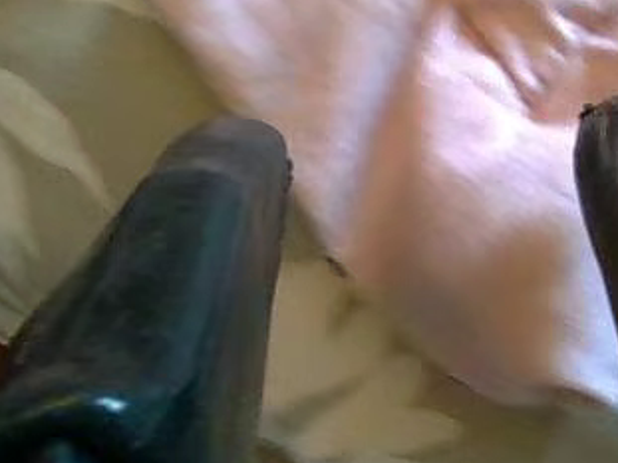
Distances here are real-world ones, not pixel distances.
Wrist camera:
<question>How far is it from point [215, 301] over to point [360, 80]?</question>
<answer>~7.4 cm</answer>
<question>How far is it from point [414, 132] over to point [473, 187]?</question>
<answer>~1.4 cm</answer>
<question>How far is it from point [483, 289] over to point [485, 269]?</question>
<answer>~0.3 cm</answer>
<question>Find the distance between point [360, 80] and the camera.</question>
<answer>Point [360, 80] sits about 12.9 cm away.</answer>
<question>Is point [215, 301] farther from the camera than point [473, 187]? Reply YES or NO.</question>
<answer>NO</answer>
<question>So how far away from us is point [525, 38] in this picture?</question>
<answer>Around 12.2 cm.</answer>
